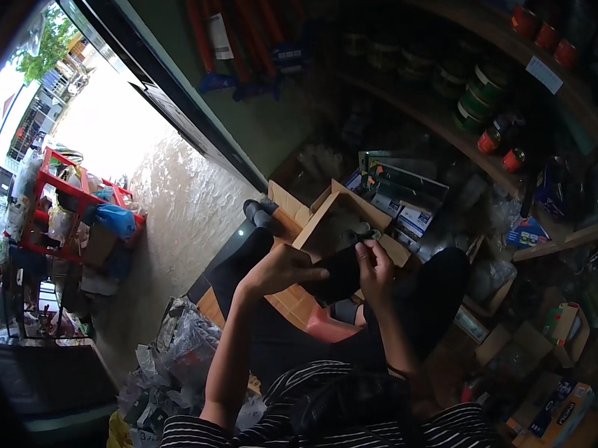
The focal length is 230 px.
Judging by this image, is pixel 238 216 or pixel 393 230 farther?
pixel 238 216

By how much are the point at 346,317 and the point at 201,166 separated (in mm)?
1291

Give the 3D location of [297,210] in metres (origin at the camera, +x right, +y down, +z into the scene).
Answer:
(-0.005, -0.053, 0.939)

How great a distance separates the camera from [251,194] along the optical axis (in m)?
1.27

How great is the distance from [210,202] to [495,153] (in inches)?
55.47

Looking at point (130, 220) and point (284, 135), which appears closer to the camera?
point (284, 135)

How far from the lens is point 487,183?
27.73 inches

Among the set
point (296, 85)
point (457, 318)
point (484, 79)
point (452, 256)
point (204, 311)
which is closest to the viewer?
point (484, 79)

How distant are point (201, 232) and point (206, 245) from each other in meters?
0.09

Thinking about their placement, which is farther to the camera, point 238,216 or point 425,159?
point 238,216

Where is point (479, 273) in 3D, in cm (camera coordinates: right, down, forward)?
(73.7, 20.1, 71.5)

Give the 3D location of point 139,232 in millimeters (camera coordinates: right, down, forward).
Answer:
(-1151, 54, 1358)

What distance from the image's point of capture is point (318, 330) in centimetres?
56.5

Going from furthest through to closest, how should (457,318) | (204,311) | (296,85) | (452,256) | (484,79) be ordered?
(204,311), (457,318), (296,85), (452,256), (484,79)

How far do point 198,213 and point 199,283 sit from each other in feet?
1.44

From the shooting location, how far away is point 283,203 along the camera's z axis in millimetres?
995

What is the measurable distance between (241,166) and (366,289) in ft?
2.55

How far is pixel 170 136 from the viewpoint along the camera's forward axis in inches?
63.41

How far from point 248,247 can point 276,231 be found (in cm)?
16.5

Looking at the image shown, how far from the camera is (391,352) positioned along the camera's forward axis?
361 mm

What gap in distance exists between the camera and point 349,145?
36.66 inches

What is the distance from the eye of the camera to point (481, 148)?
1.513 ft

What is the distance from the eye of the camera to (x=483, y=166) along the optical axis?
0.49 metres
